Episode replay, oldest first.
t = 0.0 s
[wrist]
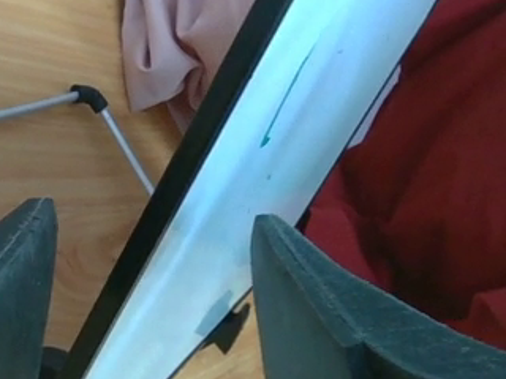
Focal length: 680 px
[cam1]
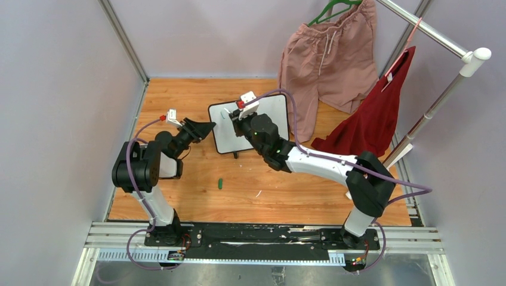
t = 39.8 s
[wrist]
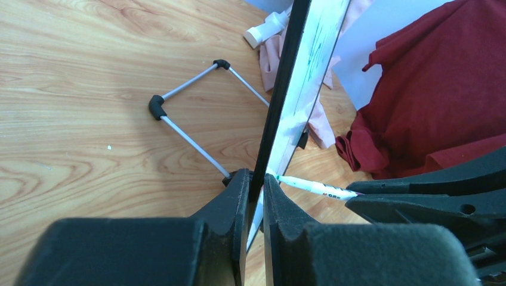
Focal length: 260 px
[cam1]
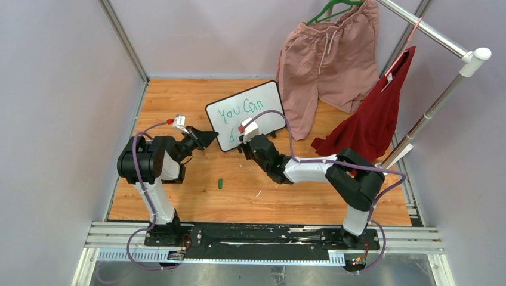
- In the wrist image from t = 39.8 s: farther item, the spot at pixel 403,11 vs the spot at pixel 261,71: The spot at pixel 403,11.
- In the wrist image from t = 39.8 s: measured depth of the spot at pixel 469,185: 19.3 cm.
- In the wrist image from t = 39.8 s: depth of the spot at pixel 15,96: 16.2 cm.
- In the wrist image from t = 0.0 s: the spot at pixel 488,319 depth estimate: 53.4 cm.
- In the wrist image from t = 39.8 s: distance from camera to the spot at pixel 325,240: 3.3 cm.
